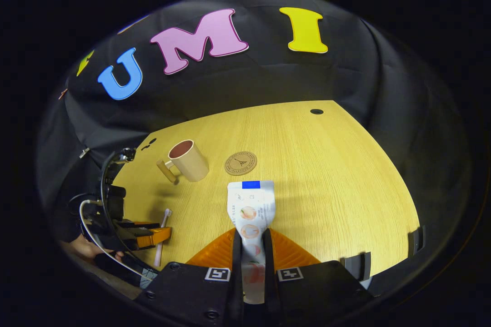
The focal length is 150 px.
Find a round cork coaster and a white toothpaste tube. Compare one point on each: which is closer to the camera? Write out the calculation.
Round cork coaster: at (240, 163), depth ≈ 39.3 cm
White toothpaste tube: at (250, 209), depth ≈ 12.9 cm
Comparison: 12.9 < 39.3
Closer to the camera: white toothpaste tube
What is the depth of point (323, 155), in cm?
34.8
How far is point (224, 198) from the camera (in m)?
0.322
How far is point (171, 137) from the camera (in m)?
0.625
